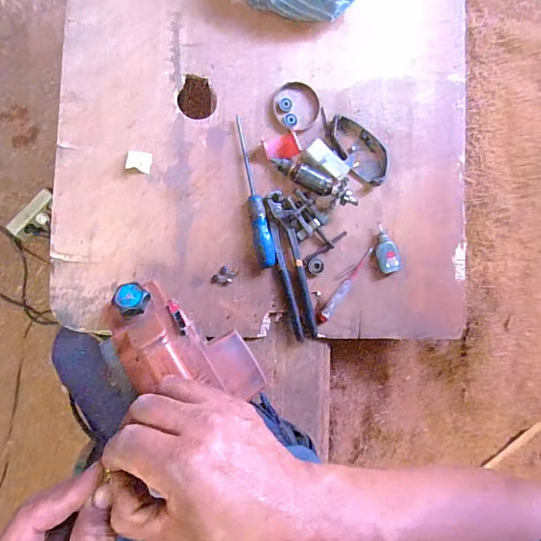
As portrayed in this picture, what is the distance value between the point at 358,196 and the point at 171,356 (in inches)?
15.96

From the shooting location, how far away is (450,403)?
74.4cm

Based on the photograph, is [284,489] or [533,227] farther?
[533,227]

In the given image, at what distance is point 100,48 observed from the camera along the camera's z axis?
0.567 m

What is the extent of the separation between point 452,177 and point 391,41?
0.250m

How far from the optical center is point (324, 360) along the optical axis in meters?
0.613

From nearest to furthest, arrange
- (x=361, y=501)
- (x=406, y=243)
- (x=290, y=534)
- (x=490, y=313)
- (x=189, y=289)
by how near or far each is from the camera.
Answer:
(x=290, y=534) < (x=361, y=501) < (x=189, y=289) < (x=406, y=243) < (x=490, y=313)

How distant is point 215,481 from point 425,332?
0.531 m

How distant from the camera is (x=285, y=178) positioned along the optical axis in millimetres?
602

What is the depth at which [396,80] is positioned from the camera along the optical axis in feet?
2.174

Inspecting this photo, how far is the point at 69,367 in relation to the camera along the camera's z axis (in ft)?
1.788

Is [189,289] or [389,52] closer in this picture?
[189,289]

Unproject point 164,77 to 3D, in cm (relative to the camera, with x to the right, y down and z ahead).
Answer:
(-15.5, -28.3, 58.1)

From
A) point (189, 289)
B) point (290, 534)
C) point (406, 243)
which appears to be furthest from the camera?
point (406, 243)

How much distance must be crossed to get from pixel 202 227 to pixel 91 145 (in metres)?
0.188

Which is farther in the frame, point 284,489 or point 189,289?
point 189,289

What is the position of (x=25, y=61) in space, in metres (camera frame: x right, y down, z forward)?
(-0.775, -0.660, 1.254)

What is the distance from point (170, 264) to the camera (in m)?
0.574

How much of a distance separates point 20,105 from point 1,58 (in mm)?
151

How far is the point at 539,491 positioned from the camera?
30.8 cm

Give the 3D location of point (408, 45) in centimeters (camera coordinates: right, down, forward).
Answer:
(23.2, -37.6, 66.3)

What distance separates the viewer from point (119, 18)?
57.4 cm

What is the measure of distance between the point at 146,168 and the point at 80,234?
12.9 centimetres
